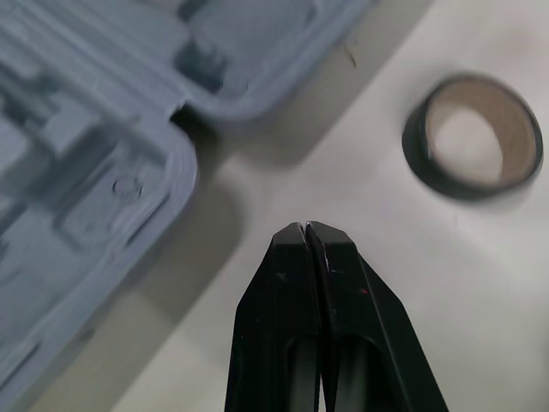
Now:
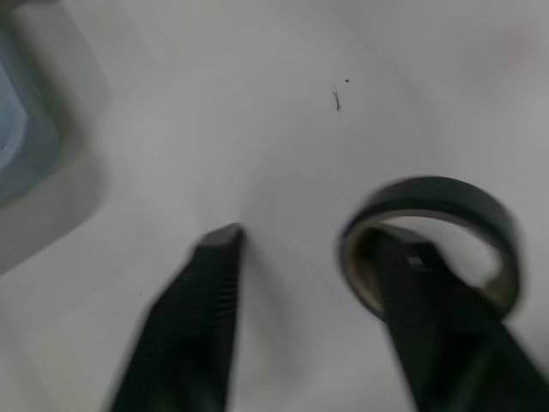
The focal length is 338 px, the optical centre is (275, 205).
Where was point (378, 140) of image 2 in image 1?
[395, 72]
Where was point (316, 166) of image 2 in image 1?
[352, 105]
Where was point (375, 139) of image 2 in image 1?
[392, 72]
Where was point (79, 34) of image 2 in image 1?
[104, 40]
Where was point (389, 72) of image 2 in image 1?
[384, 19]
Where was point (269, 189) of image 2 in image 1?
[318, 133]
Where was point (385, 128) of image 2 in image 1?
[397, 62]
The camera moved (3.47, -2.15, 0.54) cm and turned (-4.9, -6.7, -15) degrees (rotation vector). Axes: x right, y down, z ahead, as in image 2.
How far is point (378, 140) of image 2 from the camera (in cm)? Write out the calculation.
Match in image 1: (395, 72)
Lens distortion: small
Without the rotation = (395, 72) rotated by (4.9, 6.7, 15) degrees = (485, 74)
Shift in x = 485 - 378 = 107 px
Pixels from centre = 485 - 275 = 210 px
Depth = (focal length * move right - pixels from centre * move ahead) / shift = (338 * 3.47 - 210 * 0.54) / 107 = (1172.86 - 113.4) / 107 = 1059.46 / 107 = 9.9 cm
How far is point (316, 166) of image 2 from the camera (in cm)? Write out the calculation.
Match in image 1: (352, 105)
Lens distortion: small
Without the rotation = (352, 105) rotated by (4.9, 6.7, 15) degrees = (426, 99)
Shift in x = 426 - 316 = 110 px
Pixels from centre = 426 - 275 = 151 px
Depth = (focal length * move right - pixels from centre * move ahead) / shift = (338 * 3.47 - 151 * 0.54) / 110 = (1172.86 - 81.54) / 110 = 1091.32 / 110 = 9.9 cm
